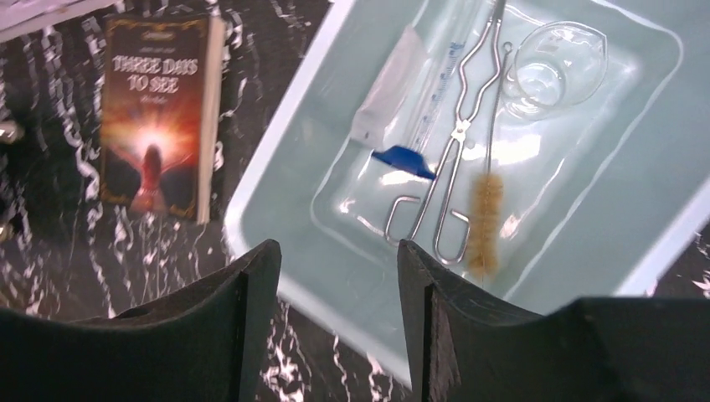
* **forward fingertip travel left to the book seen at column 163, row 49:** 28.7 cm
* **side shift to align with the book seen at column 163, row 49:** left: 19.0 cm
